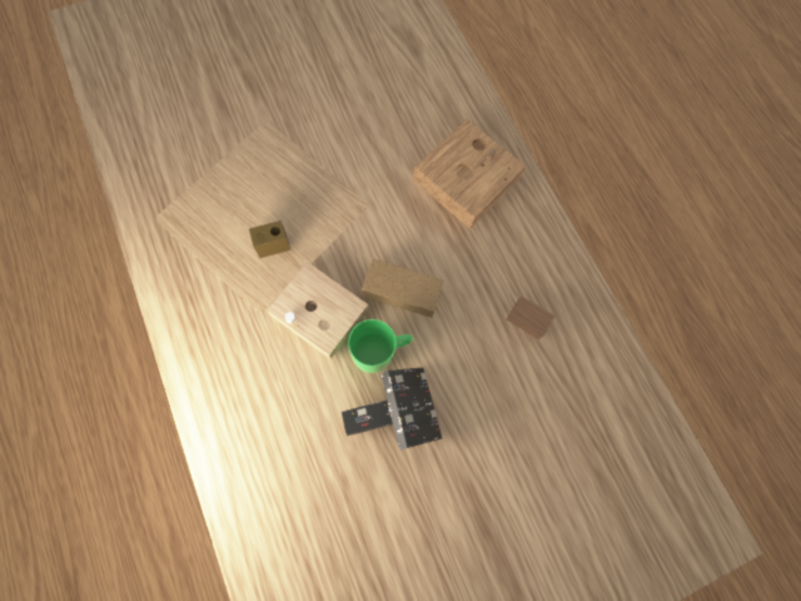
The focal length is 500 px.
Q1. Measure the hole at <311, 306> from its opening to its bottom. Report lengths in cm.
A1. 2.7 cm

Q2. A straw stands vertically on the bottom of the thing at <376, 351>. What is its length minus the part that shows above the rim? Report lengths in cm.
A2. 9.7 cm

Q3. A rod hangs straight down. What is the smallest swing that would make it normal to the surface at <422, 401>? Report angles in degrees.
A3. 44 deg

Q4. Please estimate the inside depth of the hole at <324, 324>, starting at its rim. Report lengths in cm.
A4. 0.6 cm

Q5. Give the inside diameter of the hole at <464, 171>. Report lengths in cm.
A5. 3.8 cm

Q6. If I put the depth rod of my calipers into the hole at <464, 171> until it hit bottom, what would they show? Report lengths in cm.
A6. 1.0 cm

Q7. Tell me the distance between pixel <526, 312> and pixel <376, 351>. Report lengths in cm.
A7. 30.4 cm

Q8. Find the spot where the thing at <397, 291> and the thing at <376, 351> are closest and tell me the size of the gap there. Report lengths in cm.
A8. 6.3 cm

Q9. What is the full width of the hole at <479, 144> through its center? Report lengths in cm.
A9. 3.0 cm

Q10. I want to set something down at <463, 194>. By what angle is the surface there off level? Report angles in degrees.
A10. 0 deg

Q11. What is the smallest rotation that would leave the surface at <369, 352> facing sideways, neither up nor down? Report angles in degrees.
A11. 90 deg

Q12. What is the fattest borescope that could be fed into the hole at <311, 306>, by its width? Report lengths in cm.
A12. 2.4 cm

